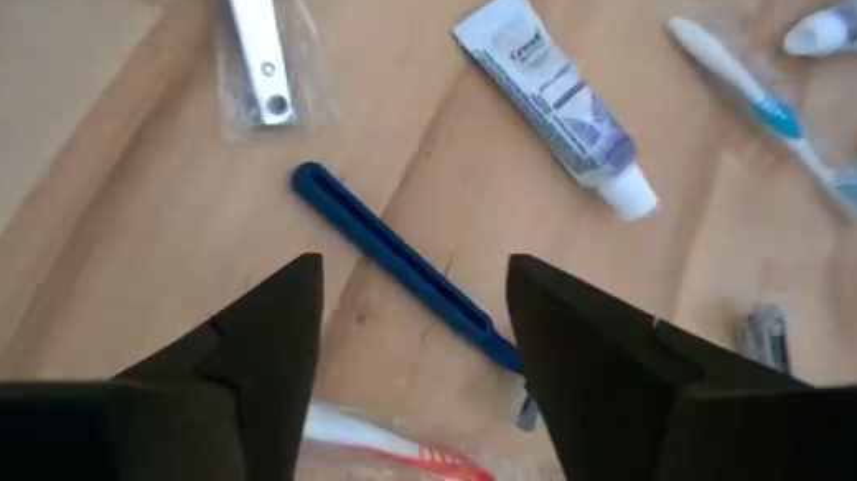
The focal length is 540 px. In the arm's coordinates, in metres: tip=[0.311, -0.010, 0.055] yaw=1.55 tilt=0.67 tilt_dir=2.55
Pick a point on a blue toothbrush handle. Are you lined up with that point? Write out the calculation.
Blue toothbrush handle: at (320, 190)
Where the gripper would land if lowered vertically: (320, 287)
Gap right in the picture ≈ -0.003 m
Gap up in the picture ≈ 0.031 m
Picture right, in the arm's axes = (cos(yaw), sin(yaw)) = (cos(1.55), sin(1.55)) = (0.021, 1.000)
Picture up, in the arm's axes = (-sin(yaw), cos(yaw)) = (-1.000, 0.021)
Move = gap right × picture right + gap up × picture up = -0.003 × (0.021, 1.000) + 0.031 × (-1.000, 0.021) = (-0.031, -0.002) m
New position = tip + move = (0.311, -0.010) + (-0.031, -0.002) = (0.280, -0.012) m
Length of the move = √((-0.031)² + (-0.002)²) = 0.031 m
Lined up (within 0.02 m)? 0.031 ≥ 0.02, so no
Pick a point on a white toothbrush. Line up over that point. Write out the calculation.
White toothbrush: at (854, 185)
Where the gripper would land if lowered vertically: (320, 287)
Gap right in the picture ≈ 0.281 m
Gap up in the picture ≈ 0.052 m
Picture right, in the arm's axes = (cos(yaw), sin(yaw)) = (cos(1.55), sin(1.55)) = (0.021, 1.000)
Picture up, in the arm's axes = (-sin(yaw), cos(yaw)) = (-1.000, 0.021)
Move = gap right × picture right + gap up × picture up = 0.281 × (0.021, 1.000) + 0.052 × (-1.000, 0.021) = (-0.046, 0.282) m
New position = tip + move = (0.311, -0.010) + (-0.046, 0.282) = (0.265, 0.272) m
Length of the move = √((-0.046)² + 0.282²) = 0.286 m
Lined up before the move (within 0.02 m)? 0.286 ≥ 0.02, so no
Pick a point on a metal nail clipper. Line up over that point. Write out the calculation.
Metal nail clipper: at (269, 66)
Where the gripper would land if lowered vertically: (320, 287)
Gap right in the picture ≈ -0.020 m
Gap up in the picture ≈ 0.069 m
Picture right, in the arm's axes = (cos(yaw), sin(yaw)) = (cos(1.55), sin(1.55)) = (0.021, 1.000)
Picture up, in the arm's axes = (-sin(yaw), cos(yaw)) = (-1.000, 0.021)
Move = gap right × picture right + gap up × picture up = -0.020 × (0.021, 1.000) + 0.069 × (-1.000, 0.021) = (-0.069, -0.019) m
New position = tip + move = (0.311, -0.010) + (-0.069, -0.019) = (0.242, -0.029) m
Length of the move = √((-0.069)² + (-0.019)²) = 0.072 m
Lined up before the move (within 0.02 m)? 0.072 ≥ 0.02, so no
